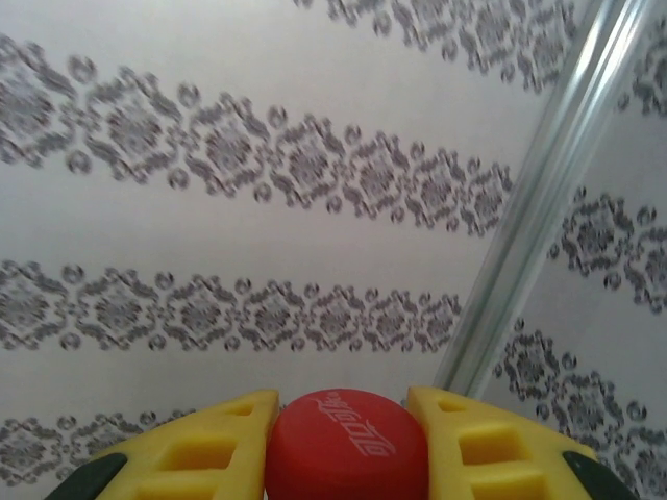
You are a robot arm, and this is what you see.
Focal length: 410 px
Operator: The back wall seen at (x=262, y=156) — depth? Spell it out.
Robot: thirty centimetres
Operator: Report the depth value at the red-capped bottle seen at (x=346, y=453). Spell it out.
Robot: seven centimetres
Operator: The metal corner post seen at (x=542, y=199) — depth? Spell it out.
Robot: thirty-seven centimetres
